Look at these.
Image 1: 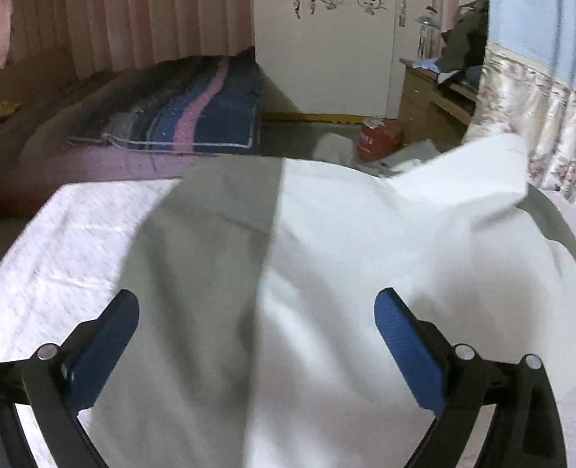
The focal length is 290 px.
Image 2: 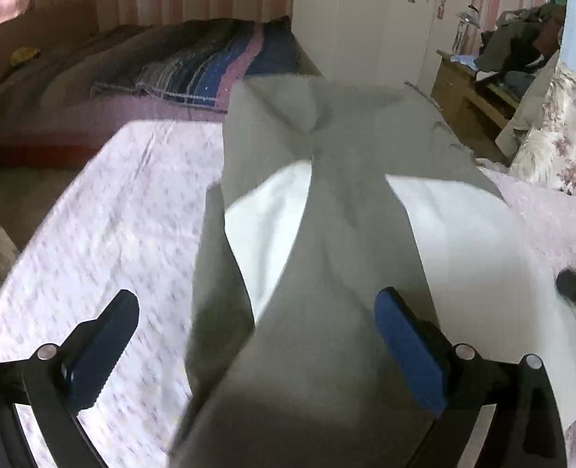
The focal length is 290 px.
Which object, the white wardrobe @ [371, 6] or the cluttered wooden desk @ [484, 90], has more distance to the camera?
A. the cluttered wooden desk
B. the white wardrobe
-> B.
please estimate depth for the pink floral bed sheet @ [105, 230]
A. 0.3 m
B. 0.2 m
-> B.
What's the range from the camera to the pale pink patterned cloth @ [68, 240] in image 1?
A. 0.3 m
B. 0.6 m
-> A.
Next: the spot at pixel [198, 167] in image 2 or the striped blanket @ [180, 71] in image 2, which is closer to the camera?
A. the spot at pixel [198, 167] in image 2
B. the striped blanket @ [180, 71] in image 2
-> A.
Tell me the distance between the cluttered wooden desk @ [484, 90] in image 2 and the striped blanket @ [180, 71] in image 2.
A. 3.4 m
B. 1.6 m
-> B.
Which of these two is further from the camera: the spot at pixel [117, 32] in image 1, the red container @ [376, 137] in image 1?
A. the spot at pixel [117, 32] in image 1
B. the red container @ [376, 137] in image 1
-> A.
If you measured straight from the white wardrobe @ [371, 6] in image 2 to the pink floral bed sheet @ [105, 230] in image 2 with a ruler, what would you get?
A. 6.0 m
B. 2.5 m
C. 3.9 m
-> B.
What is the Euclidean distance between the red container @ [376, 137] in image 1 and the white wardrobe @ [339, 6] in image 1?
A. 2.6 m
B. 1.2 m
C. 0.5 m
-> B.
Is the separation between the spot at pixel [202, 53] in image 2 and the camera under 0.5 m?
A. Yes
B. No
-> B.
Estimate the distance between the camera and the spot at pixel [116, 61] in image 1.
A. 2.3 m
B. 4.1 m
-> A.
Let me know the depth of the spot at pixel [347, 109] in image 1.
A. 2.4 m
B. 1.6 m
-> A.
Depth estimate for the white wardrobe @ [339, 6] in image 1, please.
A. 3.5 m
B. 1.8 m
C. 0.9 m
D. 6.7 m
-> B.
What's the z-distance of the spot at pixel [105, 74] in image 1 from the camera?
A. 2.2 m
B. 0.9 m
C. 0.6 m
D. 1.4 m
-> A.
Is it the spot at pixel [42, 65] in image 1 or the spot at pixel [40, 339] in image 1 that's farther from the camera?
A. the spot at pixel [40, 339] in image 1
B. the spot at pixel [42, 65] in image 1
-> B.
